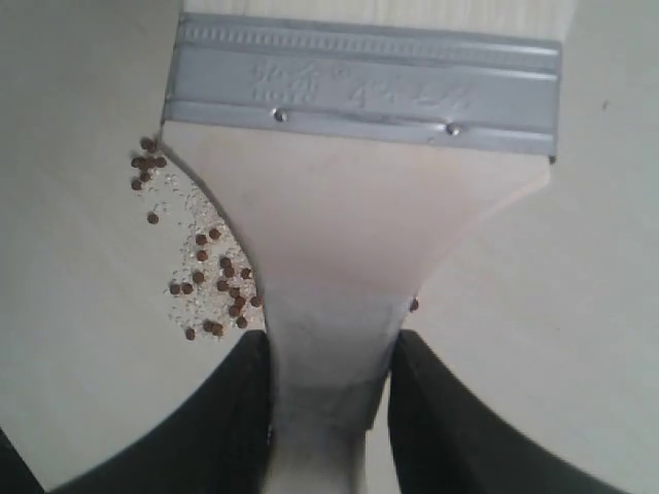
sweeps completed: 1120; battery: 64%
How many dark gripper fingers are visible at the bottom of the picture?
Two fingers.

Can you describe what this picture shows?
A dark two-fingered gripper is at the pale handle of a wide brush with a metal band, above a light surface scattered with small brown balls and tiny clear beads.

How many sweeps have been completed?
1120 sweeps have been completed.

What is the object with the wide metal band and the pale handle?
It is a wide, flat paintbrush.

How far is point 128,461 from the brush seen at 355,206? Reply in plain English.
That's roughly 5.5 cm.

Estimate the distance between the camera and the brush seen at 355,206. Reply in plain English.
I'd say 9.5 cm.

